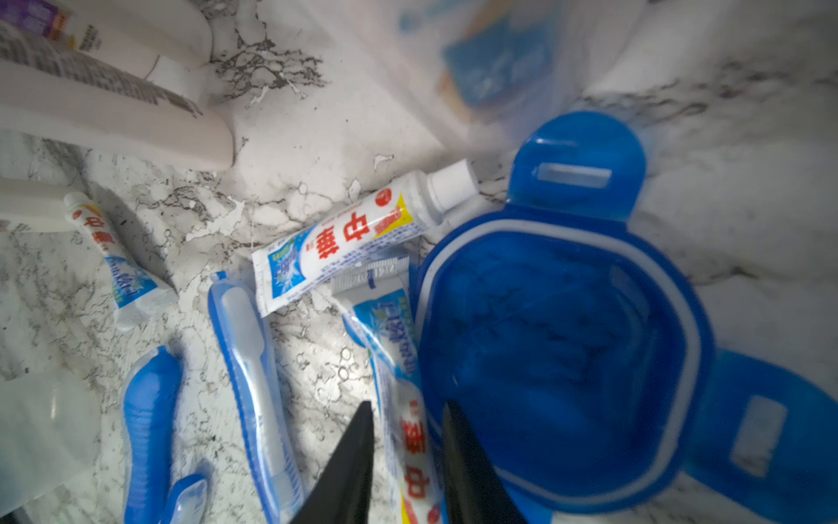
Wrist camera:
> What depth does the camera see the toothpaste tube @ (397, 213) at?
4 inches
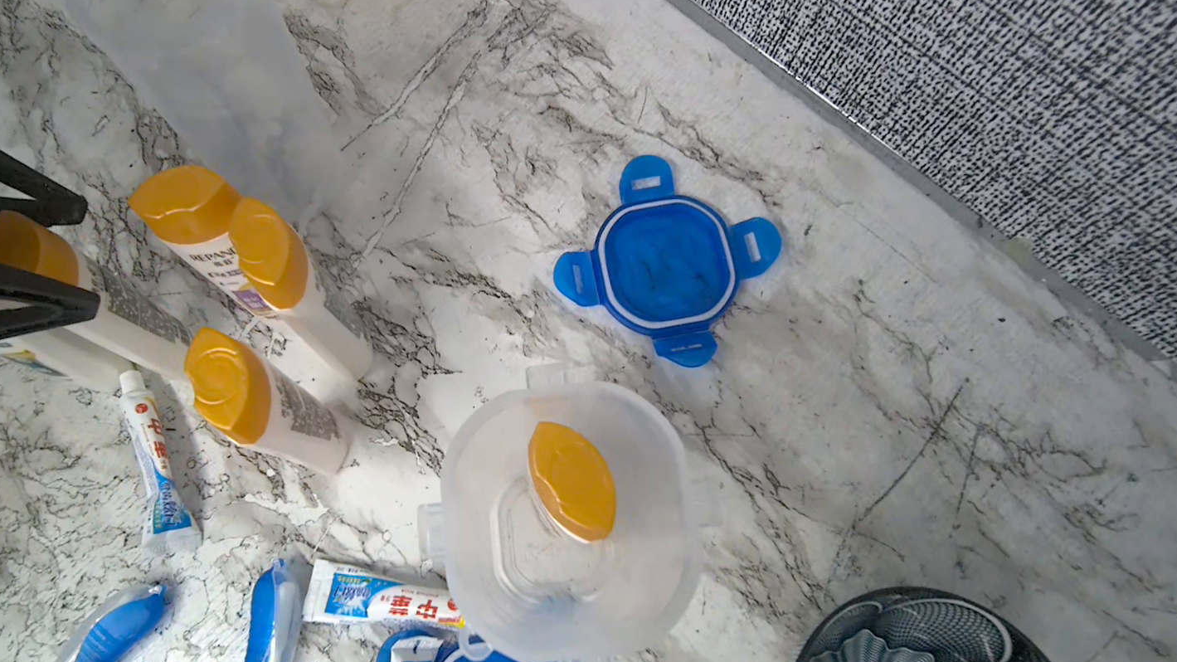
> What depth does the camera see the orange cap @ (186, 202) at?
9 inches
